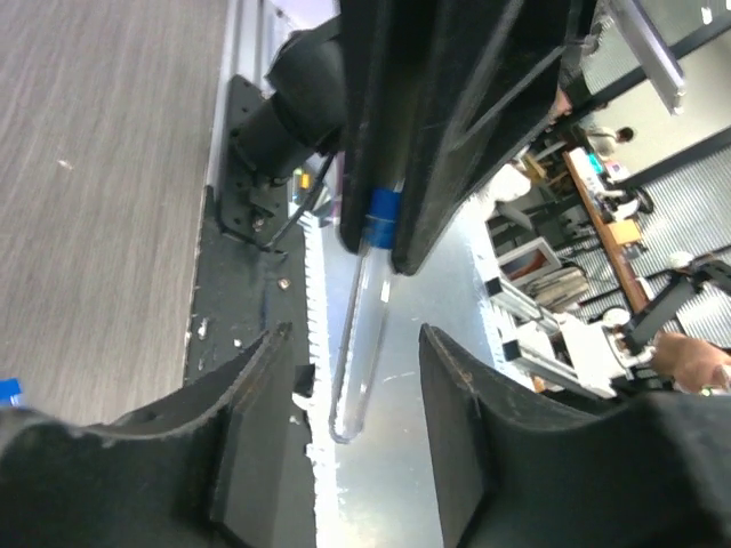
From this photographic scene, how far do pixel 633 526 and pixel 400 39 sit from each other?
0.385ft

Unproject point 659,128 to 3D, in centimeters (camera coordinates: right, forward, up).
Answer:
(268.1, 405.6, 135.4)

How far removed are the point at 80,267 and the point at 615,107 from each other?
513.9cm

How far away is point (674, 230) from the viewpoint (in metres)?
3.78

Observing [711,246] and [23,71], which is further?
[711,246]

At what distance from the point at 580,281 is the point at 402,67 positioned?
3899 mm

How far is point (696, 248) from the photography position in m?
3.66

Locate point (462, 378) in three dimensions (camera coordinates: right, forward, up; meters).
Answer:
(0.020, 0.093, -0.021)

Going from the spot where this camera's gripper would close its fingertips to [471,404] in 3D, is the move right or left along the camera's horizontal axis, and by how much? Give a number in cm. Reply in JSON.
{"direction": "right", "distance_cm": 2.2}

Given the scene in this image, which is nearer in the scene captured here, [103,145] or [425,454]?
[103,145]

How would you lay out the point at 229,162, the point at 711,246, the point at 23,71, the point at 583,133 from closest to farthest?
the point at 23,71 → the point at 229,162 → the point at 711,246 → the point at 583,133

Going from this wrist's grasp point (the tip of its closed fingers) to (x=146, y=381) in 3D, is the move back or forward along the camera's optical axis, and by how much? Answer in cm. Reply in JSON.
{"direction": "forward", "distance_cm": 11.7}

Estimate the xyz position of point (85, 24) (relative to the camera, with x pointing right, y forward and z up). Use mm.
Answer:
(-220, 347, 197)

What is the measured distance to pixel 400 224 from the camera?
12.5cm

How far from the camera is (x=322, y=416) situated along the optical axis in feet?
1.17

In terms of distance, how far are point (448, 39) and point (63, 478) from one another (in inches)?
4.30

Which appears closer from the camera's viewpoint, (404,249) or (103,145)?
(404,249)

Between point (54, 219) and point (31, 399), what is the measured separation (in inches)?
4.23

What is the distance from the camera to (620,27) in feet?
2.69

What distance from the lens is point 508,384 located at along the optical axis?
9.1cm

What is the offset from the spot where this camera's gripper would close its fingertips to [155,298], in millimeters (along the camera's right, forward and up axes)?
(-135, 145, 4)

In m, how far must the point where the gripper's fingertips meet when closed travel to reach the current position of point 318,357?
0.24

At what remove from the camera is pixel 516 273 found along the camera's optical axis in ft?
12.04

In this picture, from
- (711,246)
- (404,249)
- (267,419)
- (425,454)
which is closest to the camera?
(267,419)

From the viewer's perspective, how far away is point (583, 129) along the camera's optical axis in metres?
4.49

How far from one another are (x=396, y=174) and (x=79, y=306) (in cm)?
21.4

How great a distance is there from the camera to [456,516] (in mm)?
90
